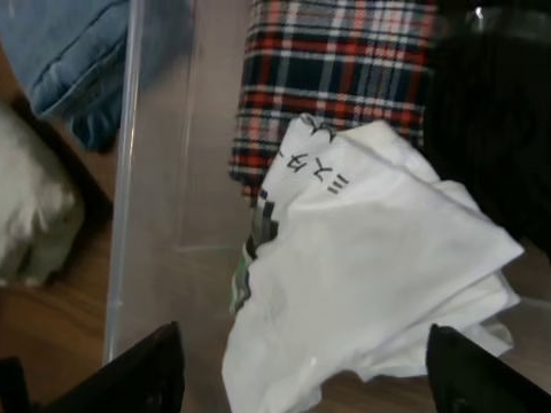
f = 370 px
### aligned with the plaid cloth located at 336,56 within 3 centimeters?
No.

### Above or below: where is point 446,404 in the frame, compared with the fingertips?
Point 446,404 appears below the fingertips in the frame.

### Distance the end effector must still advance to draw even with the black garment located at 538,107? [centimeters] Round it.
11 centimeters ahead.

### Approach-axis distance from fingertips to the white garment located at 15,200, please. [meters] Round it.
0.24 meters or so.

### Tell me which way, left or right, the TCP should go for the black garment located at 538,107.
Right, as far as I can tell.

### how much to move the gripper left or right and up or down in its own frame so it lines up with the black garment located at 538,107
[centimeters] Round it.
The gripper should go 11 centimeters to the right and 4 centimeters up.

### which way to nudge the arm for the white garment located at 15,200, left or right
Left, as far as I can tell.

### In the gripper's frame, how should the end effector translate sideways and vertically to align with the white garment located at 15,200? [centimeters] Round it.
In the gripper's frame, pointing the fingers straight at the white garment located at 15,200 calls for a shift of 28 centimeters to the left and 7 centimeters down.

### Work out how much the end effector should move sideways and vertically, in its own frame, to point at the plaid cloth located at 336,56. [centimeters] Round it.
To line the gripper up with the plaid cloth located at 336,56 in its own frame, it should move 1 centimeter to the right and 6 centimeters up.

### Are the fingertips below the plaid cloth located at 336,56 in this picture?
Yes.

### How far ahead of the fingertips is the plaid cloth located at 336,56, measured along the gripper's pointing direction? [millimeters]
Approximately 178 millimeters.

